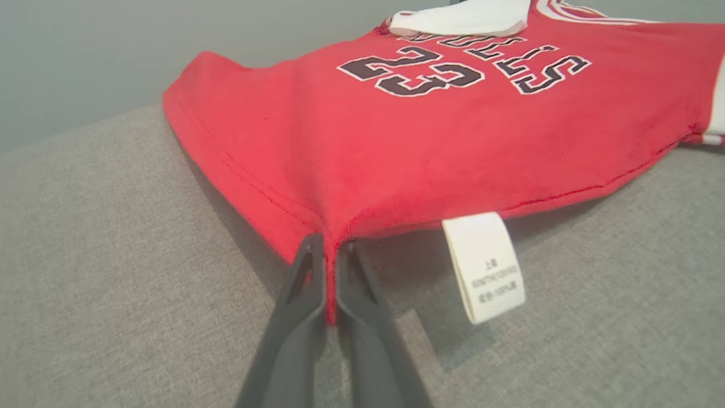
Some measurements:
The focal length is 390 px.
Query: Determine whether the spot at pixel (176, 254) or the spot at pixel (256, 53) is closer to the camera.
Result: The spot at pixel (176, 254)
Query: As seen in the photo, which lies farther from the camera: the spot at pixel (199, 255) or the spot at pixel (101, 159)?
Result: The spot at pixel (101, 159)
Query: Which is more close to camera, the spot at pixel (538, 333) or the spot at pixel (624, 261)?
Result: The spot at pixel (538, 333)
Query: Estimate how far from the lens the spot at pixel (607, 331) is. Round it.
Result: Approx. 16cm
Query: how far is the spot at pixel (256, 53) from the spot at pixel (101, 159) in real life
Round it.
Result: Approx. 36cm
